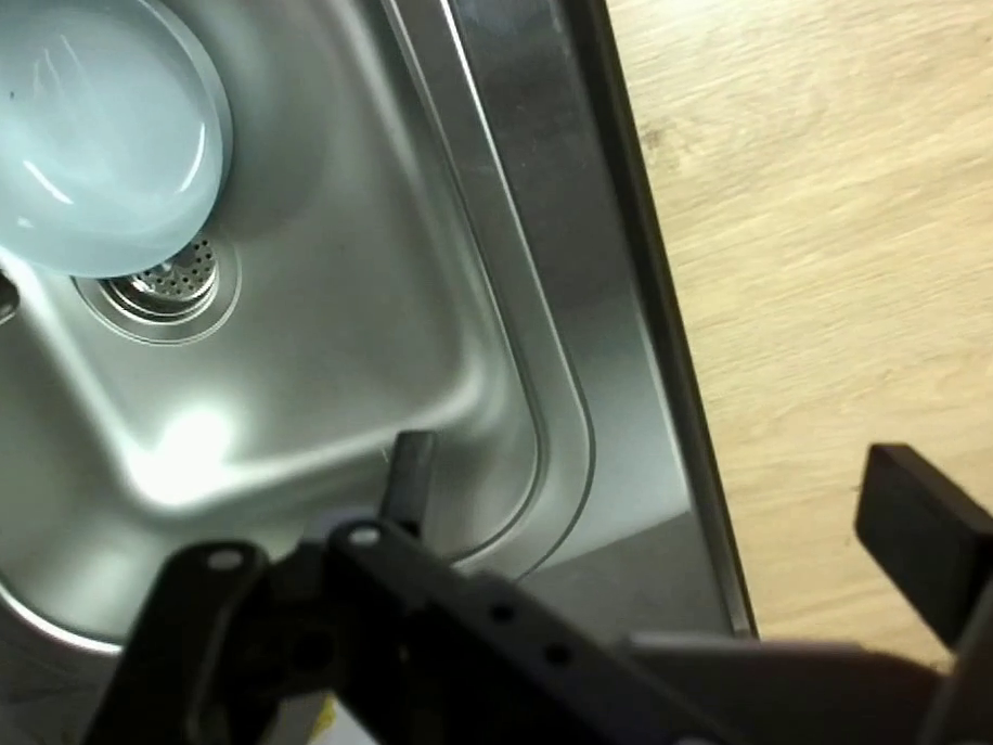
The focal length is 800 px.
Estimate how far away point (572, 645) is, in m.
0.087
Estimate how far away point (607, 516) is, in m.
0.475
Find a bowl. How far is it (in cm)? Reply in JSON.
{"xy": [65, 112], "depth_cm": 50.1}
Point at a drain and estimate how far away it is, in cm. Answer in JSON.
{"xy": [166, 305], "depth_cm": 56.9}
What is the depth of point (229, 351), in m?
0.582
